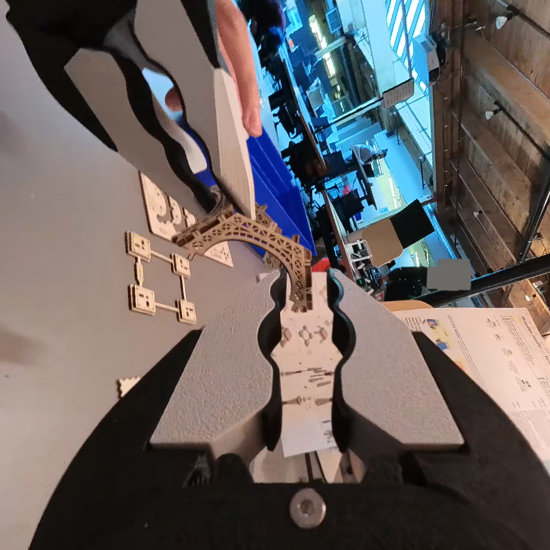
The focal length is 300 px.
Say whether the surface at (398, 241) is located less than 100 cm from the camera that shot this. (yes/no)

no

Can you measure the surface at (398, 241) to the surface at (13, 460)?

I get 213 cm.

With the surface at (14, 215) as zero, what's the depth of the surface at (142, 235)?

By about 11 cm.

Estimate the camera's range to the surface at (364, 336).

Estimated at 9 cm.

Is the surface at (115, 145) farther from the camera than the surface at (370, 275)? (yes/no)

no

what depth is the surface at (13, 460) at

17 cm from the camera.

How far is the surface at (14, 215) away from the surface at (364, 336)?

Close to 25 cm.

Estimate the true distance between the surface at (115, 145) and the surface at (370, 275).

Around 240 cm, point to point.

